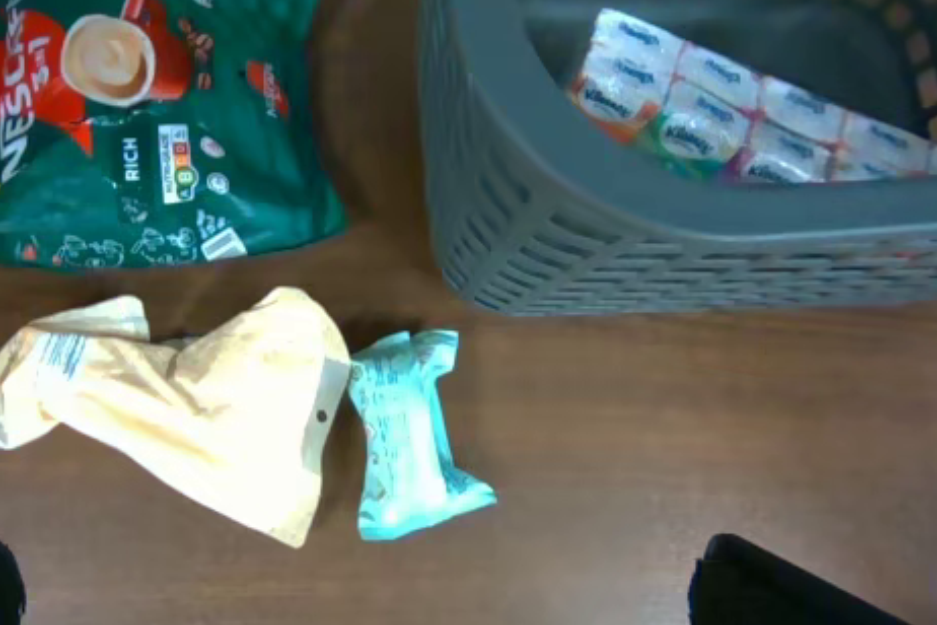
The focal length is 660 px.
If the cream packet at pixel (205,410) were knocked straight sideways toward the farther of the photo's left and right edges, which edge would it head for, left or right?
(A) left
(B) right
(B) right
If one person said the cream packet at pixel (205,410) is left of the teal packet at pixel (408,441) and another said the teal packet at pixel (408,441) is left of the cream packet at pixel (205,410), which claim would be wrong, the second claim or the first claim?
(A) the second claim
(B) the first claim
(A) the second claim
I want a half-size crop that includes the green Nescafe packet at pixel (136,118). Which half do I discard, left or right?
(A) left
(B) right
(B) right
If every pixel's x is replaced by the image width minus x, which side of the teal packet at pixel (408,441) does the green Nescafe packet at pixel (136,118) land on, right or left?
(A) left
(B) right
(B) right
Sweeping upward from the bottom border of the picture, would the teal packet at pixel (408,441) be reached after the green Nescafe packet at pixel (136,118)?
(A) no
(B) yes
(A) no
